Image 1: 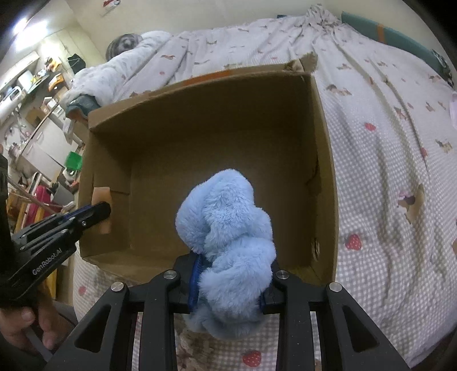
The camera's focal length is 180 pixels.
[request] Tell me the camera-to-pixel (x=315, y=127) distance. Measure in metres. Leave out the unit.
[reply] 0.125
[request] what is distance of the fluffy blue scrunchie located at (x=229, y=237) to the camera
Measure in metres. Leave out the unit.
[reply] 0.082
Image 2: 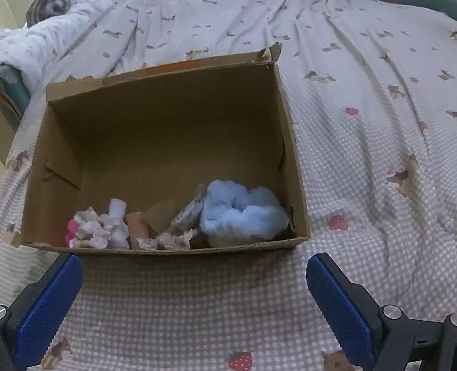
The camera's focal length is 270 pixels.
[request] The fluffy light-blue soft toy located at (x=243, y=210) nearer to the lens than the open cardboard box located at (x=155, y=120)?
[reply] Yes
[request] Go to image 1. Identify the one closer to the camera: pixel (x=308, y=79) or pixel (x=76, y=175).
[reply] pixel (x=308, y=79)
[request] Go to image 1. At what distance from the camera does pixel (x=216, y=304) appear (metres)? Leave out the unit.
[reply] 0.068
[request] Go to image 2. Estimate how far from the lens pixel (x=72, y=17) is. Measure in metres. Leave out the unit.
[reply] 0.776
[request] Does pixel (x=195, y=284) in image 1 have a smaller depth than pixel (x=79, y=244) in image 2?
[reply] Yes
